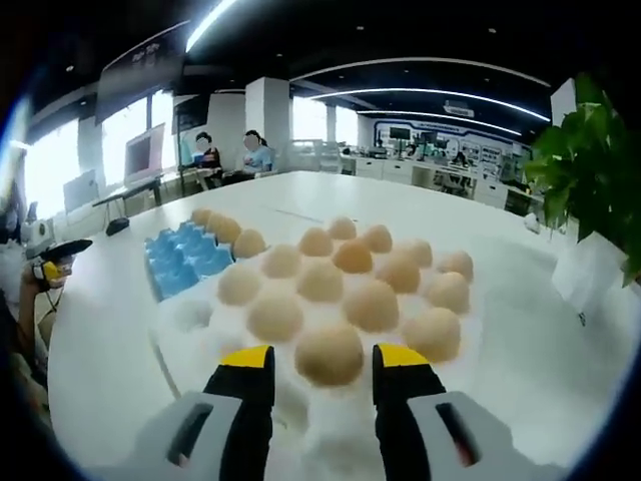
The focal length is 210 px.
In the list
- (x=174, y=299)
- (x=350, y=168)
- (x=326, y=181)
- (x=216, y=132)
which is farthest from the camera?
(x=216, y=132)

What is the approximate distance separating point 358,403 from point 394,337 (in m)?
0.054

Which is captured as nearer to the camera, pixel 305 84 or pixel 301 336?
pixel 301 336

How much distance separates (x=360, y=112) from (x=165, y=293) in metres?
7.282

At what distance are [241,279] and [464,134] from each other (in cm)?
687.6

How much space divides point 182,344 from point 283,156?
2191 mm

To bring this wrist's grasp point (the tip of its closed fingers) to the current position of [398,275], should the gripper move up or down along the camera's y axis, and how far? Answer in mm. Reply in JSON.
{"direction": "up", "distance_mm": 31}

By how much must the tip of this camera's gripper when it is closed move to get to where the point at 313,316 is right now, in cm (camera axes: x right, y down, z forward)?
(-1.8, -0.5, 2.3)

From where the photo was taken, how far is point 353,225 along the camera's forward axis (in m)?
0.274

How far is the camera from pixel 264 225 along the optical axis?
41.1cm

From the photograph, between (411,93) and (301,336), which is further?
(411,93)

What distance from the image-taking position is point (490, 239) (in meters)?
0.363

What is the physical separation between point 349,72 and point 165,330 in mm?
5021

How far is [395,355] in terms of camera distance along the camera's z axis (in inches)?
3.75

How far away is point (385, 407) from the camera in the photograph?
62 mm

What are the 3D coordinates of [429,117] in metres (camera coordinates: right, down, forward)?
(3.158, -3.898, 4.861)

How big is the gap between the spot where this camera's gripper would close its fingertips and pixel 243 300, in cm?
8.5

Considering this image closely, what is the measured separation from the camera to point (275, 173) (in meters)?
2.010

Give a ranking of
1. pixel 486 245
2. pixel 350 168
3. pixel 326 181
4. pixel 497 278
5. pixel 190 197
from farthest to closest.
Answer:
pixel 350 168, pixel 326 181, pixel 190 197, pixel 486 245, pixel 497 278

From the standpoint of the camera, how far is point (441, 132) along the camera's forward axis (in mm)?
4892

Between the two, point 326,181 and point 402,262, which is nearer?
point 402,262

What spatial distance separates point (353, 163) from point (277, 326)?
10.009 ft

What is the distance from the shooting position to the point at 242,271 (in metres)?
0.190

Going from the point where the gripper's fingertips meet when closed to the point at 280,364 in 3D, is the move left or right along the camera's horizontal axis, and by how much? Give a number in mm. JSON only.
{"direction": "left", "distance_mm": 37}

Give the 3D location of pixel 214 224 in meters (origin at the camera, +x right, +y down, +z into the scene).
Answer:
(-0.164, -0.035, 0.288)

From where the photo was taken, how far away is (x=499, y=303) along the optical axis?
0.634ft

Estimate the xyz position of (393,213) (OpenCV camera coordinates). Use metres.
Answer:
(0.166, -0.081, 0.481)
